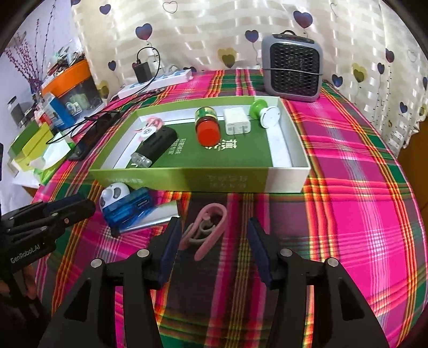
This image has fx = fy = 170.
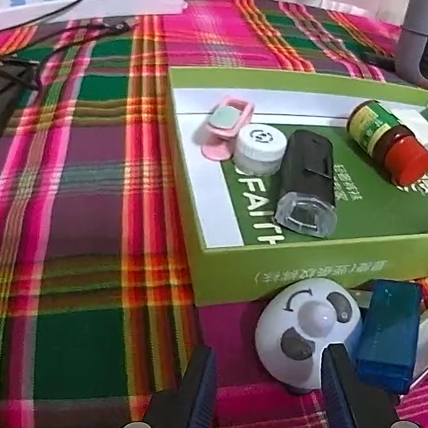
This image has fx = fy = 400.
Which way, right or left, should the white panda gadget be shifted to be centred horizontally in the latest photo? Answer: left
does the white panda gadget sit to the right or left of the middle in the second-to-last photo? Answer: left
